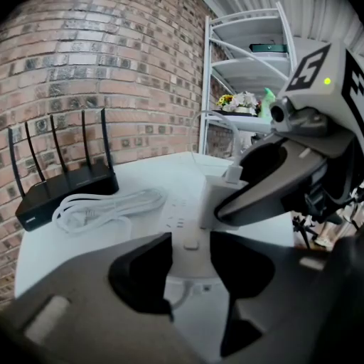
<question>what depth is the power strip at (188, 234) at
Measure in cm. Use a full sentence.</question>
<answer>From where the picture was taken, the power strip at (188, 234) is about 11.0 cm away.</answer>
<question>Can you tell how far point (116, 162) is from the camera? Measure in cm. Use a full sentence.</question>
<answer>The distance from the camera to point (116, 162) is 42.5 cm.</answer>
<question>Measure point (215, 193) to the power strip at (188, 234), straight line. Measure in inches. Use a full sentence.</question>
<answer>The estimated distance from the power strip at (188, 234) to point (215, 193) is 2.1 in.</answer>
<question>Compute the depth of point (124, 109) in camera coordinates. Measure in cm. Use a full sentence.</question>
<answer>The distance from the camera to point (124, 109) is 36.9 cm.</answer>
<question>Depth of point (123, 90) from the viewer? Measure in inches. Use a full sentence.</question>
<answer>From the lens, point (123, 90) is about 12.9 in away.</answer>
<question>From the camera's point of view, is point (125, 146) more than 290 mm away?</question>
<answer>yes</answer>
